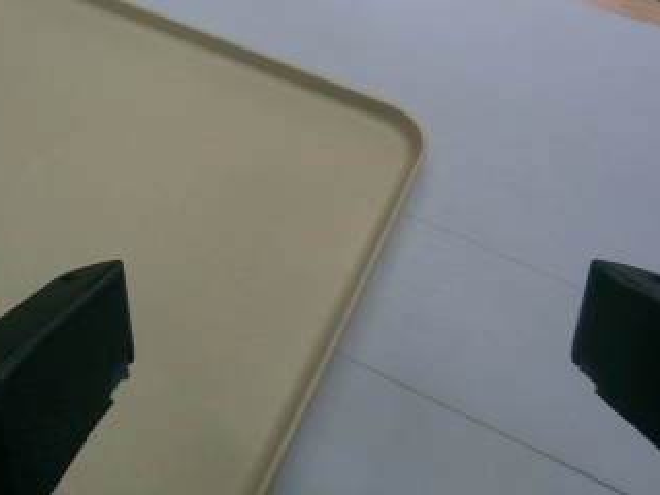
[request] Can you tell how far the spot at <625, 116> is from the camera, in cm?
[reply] About 32.2 cm.
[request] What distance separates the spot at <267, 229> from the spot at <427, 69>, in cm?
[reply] About 17.6 cm.
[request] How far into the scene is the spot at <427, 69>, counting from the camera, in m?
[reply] About 0.320 m.
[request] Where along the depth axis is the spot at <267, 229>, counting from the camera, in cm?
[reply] About 23.9 cm.
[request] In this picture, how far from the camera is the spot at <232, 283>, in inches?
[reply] About 8.7 in.
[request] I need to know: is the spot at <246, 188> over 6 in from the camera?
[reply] Yes.
